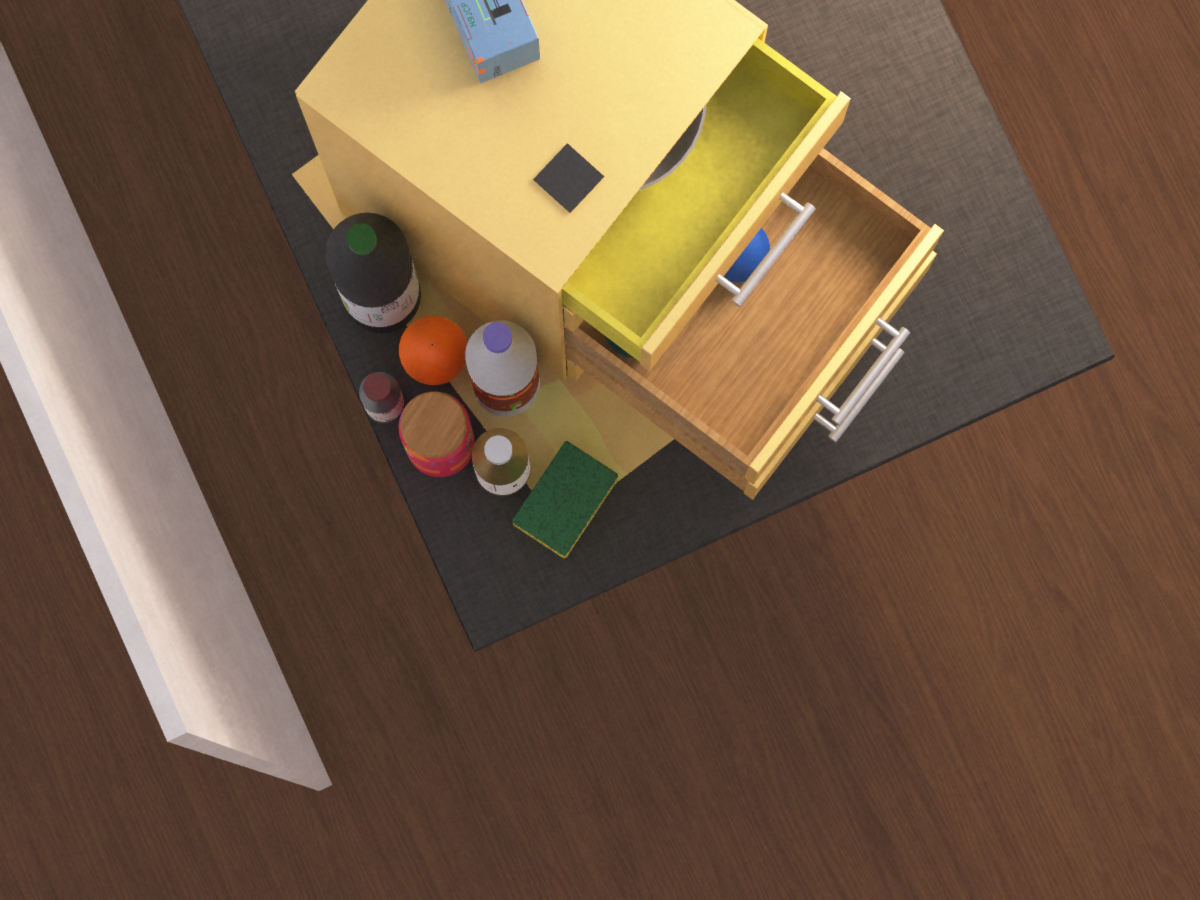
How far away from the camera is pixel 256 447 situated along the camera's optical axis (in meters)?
4.358

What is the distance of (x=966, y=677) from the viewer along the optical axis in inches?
169.76

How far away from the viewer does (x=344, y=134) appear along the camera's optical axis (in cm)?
294.9

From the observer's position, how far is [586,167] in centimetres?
292.8

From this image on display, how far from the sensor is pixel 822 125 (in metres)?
2.946

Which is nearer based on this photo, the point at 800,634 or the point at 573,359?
the point at 573,359

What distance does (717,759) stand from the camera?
14.093ft

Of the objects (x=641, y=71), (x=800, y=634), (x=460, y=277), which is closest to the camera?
(x=641, y=71)

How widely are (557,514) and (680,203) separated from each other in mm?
487

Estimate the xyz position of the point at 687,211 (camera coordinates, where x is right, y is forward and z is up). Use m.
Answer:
(0.087, 3.028, 0.238)

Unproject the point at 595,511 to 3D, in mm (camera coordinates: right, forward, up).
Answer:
(-5, 3385, -69)

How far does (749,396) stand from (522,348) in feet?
0.805

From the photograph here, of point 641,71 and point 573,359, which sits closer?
point 641,71

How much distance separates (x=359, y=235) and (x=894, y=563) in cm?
142.7

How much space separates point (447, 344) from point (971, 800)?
4.288ft

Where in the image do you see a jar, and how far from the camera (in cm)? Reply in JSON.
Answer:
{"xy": [436, 434], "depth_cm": 327.4}

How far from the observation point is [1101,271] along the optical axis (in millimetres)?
4395

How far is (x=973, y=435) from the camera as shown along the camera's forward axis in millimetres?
4361

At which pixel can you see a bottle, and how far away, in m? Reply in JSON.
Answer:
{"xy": [503, 368], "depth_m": 3.203}
